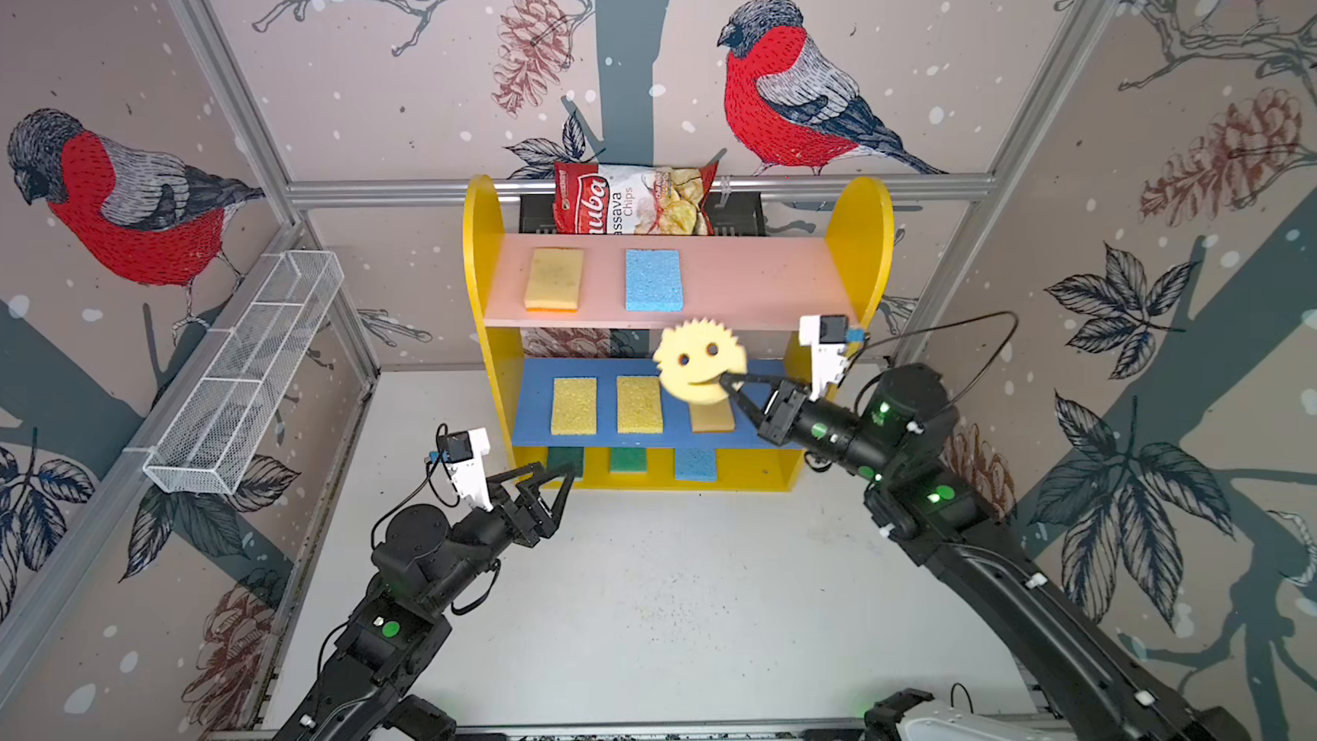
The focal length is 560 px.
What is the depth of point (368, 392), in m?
1.254
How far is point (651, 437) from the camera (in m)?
0.921
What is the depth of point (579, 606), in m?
0.892
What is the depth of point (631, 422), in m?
0.928
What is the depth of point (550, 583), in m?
0.921
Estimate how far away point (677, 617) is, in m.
0.880
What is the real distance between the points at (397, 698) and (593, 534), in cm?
48.1
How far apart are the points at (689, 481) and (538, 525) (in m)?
0.471
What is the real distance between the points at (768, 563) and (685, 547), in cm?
14.0
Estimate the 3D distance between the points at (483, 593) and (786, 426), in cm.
37.4
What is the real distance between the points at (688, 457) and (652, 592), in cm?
26.2
